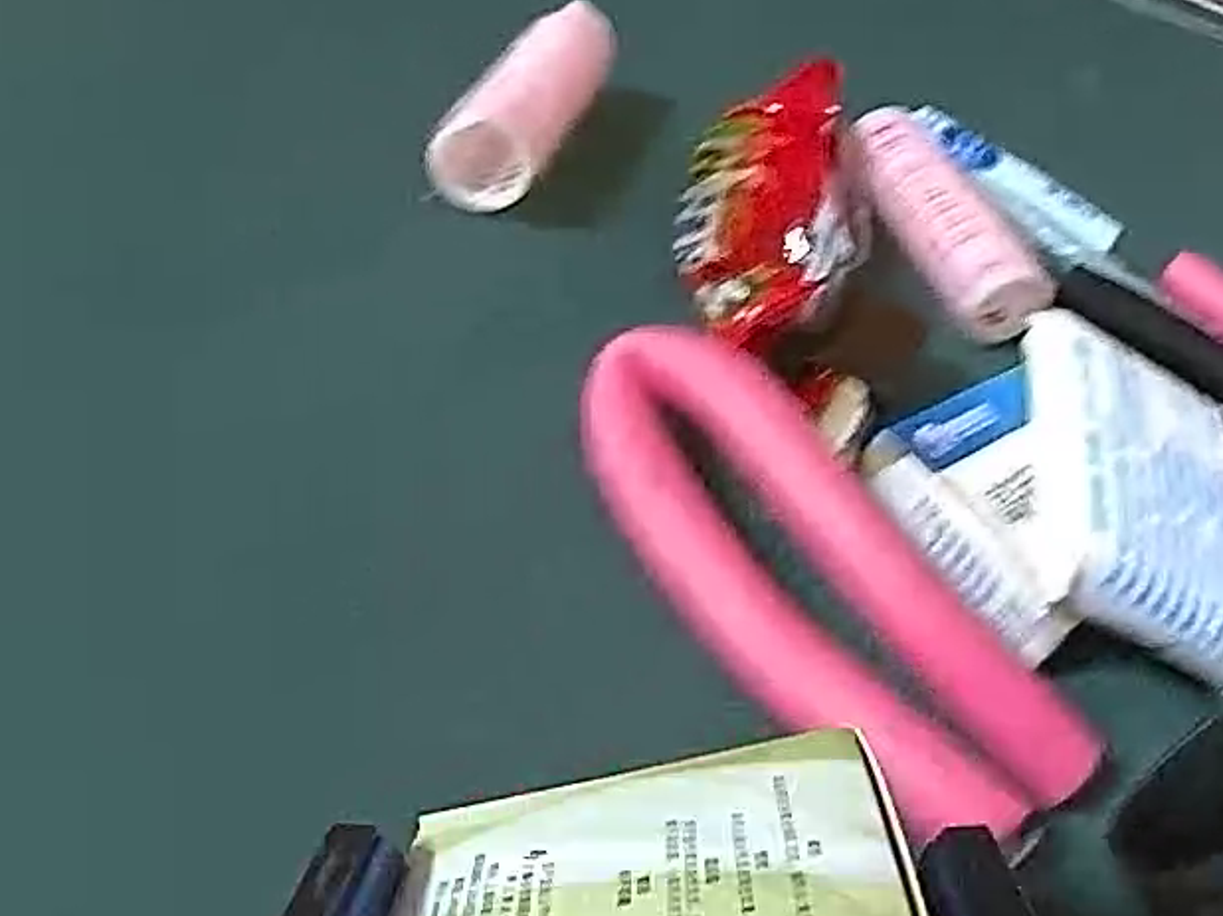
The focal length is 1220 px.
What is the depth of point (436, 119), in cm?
29.6
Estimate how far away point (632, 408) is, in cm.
22.1
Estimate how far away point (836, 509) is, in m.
0.207
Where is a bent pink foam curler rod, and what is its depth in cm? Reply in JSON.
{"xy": [658, 372], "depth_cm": 22.4}
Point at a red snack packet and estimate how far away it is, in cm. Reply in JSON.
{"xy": [766, 230], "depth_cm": 25.8}
